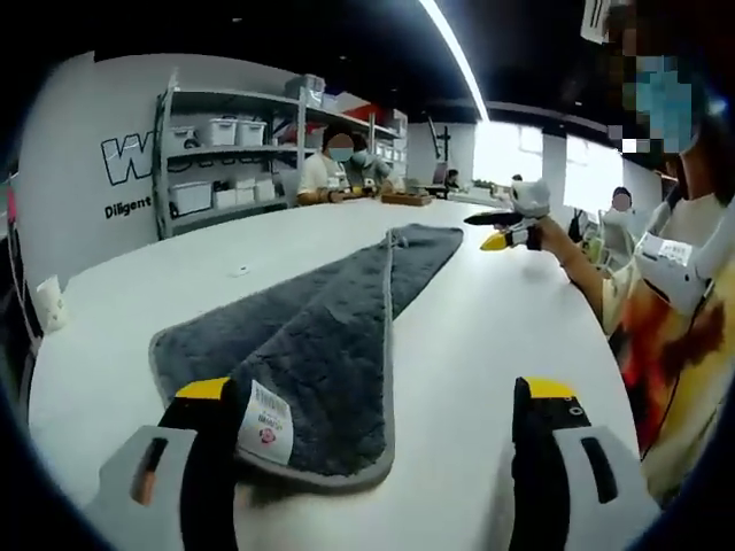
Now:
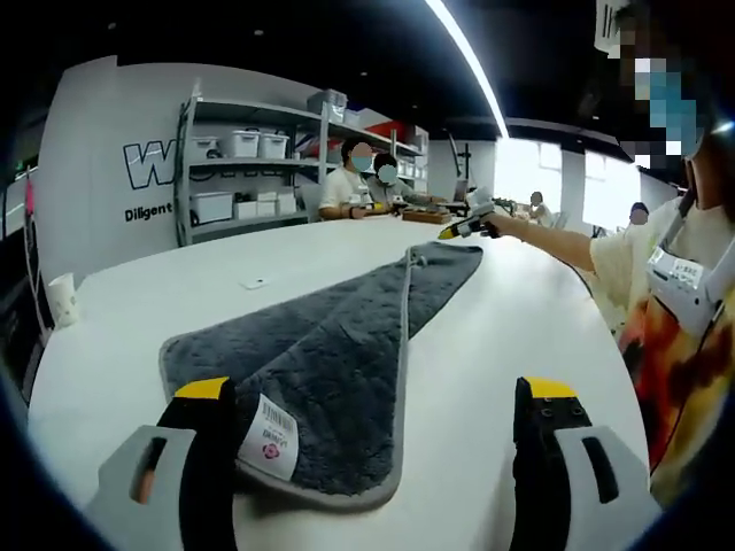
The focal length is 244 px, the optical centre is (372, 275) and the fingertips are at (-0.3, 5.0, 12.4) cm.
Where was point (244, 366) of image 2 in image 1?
[233, 354]
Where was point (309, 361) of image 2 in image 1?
[296, 344]
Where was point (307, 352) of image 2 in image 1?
[293, 336]
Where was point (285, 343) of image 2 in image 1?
[272, 328]
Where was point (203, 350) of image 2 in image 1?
[192, 341]
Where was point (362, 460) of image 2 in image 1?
[355, 439]
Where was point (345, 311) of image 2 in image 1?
[329, 294]
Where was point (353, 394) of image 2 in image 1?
[341, 375]
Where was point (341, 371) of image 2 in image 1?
[328, 353]
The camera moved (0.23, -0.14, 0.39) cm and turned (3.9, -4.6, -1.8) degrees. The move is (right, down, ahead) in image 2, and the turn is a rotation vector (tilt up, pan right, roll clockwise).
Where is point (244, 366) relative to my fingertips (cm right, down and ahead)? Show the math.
In image 1: (233, 354)
Lens distortion: too large to triangulate
Depth ~ 19.3 cm
Right of the camera ~ -11.9 cm
Down from the camera ~ 8.5 cm
Offset = (right, down, depth) - fingertips = (-11.9, 8.5, 19.3) - (-0.3, 5.0, 12.4) = (-11.6, 3.5, 6.9) cm
Between the fingers? no
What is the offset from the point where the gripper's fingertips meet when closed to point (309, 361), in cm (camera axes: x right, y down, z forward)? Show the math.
In image 1: (296, 344)
Lens distortion: small
With the camera's turn undone = (296, 344) rotated by (-3.9, 4.6, 1.8) degrees = (313, 358)
Shift in x = 313 - 309 = 4 px, too small to triangulate
Depth ~ 19.7 cm
Right of the camera ~ -5.4 cm
Down from the camera ~ 7.4 cm
Offset = (right, down, depth) - fingertips = (-5.4, 7.4, 19.7) - (-0.3, 5.0, 12.4) = (-5.1, 2.4, 7.3) cm
Between the fingers? no
